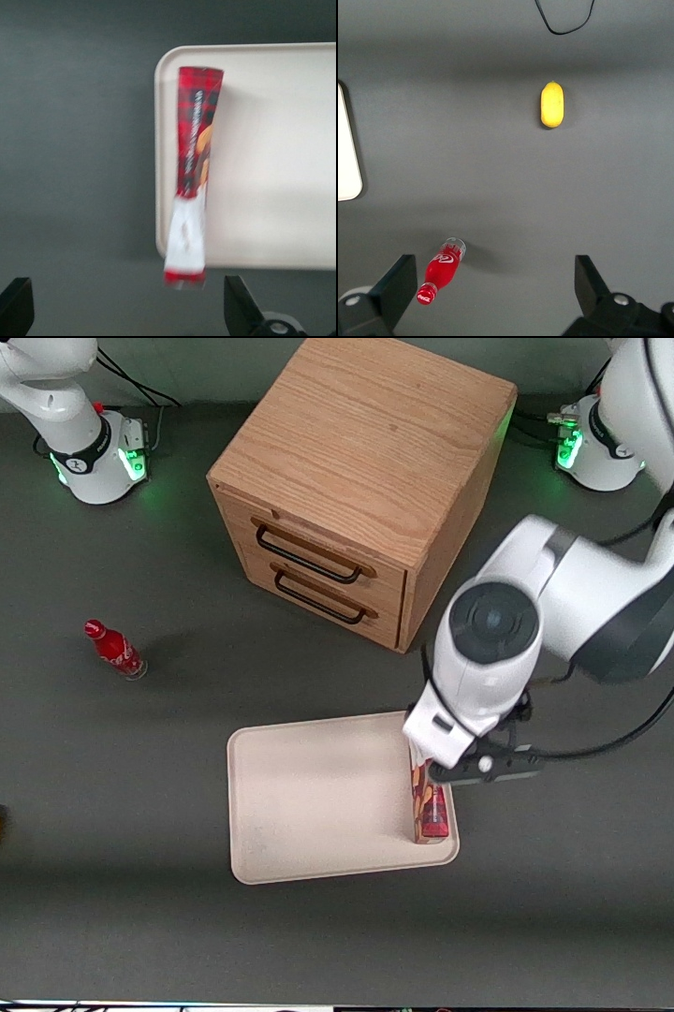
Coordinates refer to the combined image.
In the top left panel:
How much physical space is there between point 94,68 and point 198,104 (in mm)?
170

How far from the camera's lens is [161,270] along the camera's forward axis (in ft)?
1.41

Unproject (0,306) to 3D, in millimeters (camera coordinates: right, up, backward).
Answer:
(-62, -52, -117)

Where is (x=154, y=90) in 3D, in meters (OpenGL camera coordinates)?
(-0.016, 0.093, -0.397)

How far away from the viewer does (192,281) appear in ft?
1.05

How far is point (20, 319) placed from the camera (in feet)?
0.43

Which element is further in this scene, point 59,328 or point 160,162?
point 59,328

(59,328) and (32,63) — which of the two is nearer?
(32,63)

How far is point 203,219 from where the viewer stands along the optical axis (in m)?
0.32

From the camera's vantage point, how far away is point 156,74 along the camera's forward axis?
1.278 feet

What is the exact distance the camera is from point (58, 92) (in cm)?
40.1

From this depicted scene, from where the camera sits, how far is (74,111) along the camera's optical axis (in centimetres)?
40.4

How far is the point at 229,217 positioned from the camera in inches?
16.27

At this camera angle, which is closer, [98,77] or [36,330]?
[98,77]

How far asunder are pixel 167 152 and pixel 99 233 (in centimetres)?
14.0

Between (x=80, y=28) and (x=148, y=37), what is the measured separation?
0.274 feet

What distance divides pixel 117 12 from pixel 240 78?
0.536 ft

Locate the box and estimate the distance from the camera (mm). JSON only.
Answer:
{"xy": [192, 161], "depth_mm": 296}
